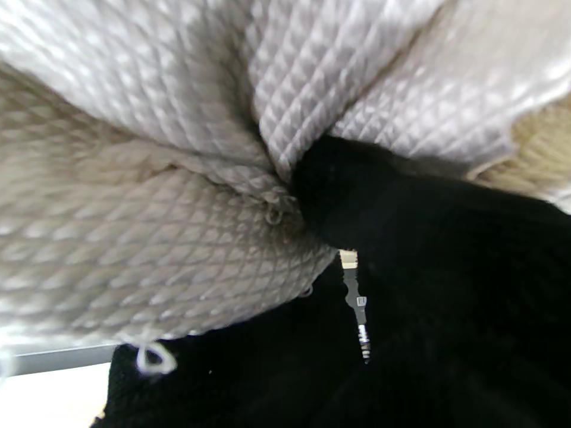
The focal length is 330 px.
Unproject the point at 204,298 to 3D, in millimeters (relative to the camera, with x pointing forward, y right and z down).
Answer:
(70, -17, 18)

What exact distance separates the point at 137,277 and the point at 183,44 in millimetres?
44

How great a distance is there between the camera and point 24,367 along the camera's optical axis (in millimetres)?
508

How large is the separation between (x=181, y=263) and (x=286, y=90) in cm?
4.2

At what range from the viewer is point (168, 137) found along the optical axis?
0.07 metres

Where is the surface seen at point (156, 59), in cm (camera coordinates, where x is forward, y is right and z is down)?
(6.2, -2.4, -2.9)

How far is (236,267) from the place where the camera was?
7.3cm

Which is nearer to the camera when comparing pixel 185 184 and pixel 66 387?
pixel 185 184

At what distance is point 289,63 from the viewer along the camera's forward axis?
6.7 centimetres

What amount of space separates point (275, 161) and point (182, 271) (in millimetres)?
33

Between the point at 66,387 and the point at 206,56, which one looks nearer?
the point at 206,56

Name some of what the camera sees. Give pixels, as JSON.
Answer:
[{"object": "cloth", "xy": [116, 178]}]

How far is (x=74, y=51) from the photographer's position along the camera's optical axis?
61 mm

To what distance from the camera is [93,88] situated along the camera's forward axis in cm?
6.5

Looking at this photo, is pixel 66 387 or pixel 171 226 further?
pixel 66 387

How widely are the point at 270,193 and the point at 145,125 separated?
0.102ft

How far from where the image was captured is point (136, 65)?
0.06 m

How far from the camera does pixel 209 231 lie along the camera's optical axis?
70 mm
